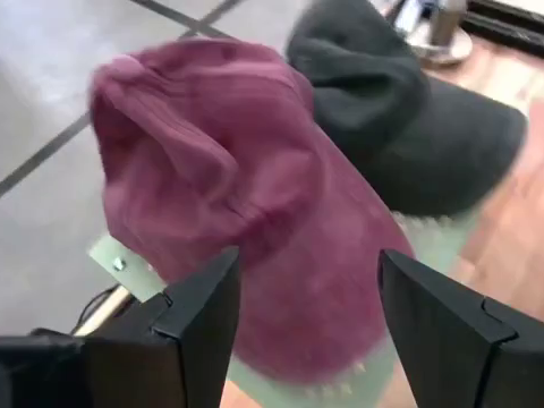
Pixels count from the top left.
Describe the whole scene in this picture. A maroon cap and a dark grey cap lie on a pale green surface, with grey floor tiles at the upper left and a wood-look surface at the right. Two black gripper jaws reach in from the bottom corners. The picture is somewhat blurry.
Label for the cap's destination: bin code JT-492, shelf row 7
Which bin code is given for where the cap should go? JT-492
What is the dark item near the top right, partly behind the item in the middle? A dark grey cap
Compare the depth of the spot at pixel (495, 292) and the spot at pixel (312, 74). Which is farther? the spot at pixel (495, 292)
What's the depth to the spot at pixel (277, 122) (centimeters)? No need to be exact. around 20 cm
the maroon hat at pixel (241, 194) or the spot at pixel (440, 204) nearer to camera the maroon hat at pixel (241, 194)
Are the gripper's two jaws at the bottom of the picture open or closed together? The jaws are open, with a wide gap between them.
